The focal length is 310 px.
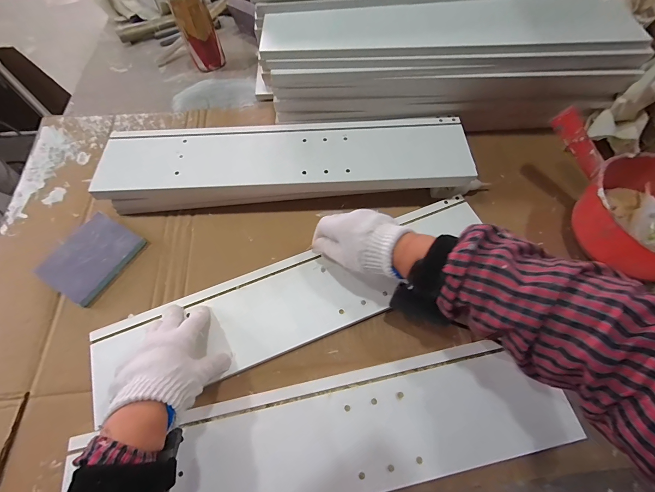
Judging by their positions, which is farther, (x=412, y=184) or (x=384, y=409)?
(x=412, y=184)

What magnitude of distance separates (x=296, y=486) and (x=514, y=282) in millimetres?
298

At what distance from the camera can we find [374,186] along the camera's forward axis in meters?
0.454

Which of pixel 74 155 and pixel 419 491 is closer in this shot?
pixel 419 491

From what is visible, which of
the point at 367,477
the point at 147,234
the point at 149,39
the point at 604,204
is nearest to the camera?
the point at 367,477

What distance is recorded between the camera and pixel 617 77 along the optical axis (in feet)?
1.569

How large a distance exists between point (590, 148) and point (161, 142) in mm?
628

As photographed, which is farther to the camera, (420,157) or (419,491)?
(420,157)

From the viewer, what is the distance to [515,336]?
0.276 meters

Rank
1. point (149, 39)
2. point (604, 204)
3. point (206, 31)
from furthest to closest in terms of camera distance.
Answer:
point (149, 39)
point (206, 31)
point (604, 204)

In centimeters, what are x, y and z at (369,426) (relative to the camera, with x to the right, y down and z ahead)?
(4.7, 20.3, 34.3)

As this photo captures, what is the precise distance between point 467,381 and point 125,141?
0.604 metres

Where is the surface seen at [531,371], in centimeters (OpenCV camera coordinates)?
(19.4, 11.9, 29.2)

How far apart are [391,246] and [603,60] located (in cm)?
45.9

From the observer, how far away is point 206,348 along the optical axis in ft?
1.265

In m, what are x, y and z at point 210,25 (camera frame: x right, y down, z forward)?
(-0.235, -0.443, 0.614)

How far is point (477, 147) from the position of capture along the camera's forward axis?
1.763 ft

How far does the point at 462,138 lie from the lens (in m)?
0.472

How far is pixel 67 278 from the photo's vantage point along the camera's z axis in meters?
0.429

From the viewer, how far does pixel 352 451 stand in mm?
333

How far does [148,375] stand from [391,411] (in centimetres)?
25.7

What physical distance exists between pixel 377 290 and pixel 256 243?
0.195 metres

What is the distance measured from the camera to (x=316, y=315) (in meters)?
0.401
